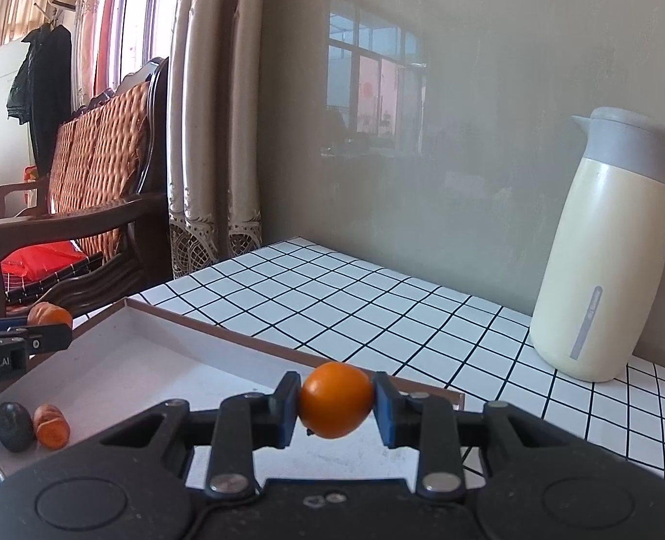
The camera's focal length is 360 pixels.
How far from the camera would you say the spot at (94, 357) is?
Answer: 294 millimeters.
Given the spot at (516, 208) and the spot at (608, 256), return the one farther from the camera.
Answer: The spot at (516, 208).
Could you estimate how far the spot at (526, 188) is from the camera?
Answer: 415 millimeters.
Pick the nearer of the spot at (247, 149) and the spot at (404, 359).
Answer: The spot at (404, 359).
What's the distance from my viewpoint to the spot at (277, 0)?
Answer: 573 millimeters.
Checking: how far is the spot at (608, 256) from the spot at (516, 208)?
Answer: 182 millimeters.
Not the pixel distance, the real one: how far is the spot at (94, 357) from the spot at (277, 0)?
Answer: 697 millimeters.
